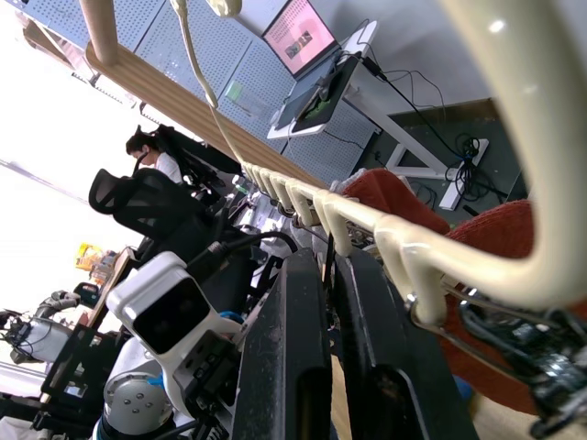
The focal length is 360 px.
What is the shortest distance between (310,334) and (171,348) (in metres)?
0.185

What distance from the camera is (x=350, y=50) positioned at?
117.9cm

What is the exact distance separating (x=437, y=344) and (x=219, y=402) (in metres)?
0.184

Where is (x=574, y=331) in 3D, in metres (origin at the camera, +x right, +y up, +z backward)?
(0.057, -0.023, -0.072)

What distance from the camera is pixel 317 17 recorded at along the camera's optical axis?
1245 mm

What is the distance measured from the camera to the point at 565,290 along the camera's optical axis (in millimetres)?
45

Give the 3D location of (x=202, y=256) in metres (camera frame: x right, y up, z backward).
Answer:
(-0.060, -0.025, -0.236)

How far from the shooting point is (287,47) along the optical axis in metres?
1.465

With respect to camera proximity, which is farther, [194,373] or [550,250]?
[194,373]

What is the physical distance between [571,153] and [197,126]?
1.632ft

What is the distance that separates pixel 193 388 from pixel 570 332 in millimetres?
196

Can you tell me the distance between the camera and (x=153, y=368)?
0.279 meters

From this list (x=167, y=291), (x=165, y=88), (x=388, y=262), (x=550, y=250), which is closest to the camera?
(x=550, y=250)

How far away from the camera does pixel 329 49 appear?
1.302 meters

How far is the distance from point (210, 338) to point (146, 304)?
51 millimetres

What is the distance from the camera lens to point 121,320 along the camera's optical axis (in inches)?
7.83

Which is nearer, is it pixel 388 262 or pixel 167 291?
pixel 388 262

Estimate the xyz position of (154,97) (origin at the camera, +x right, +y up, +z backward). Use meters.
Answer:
(-0.191, 0.165, -0.488)

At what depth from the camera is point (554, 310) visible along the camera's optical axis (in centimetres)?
7.3

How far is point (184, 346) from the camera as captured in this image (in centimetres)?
22.6

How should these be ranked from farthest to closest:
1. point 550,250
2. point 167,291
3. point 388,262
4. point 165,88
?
point 165,88 > point 167,291 > point 388,262 > point 550,250

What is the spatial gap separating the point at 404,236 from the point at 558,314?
3.9 cm

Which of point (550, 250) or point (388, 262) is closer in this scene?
point (550, 250)
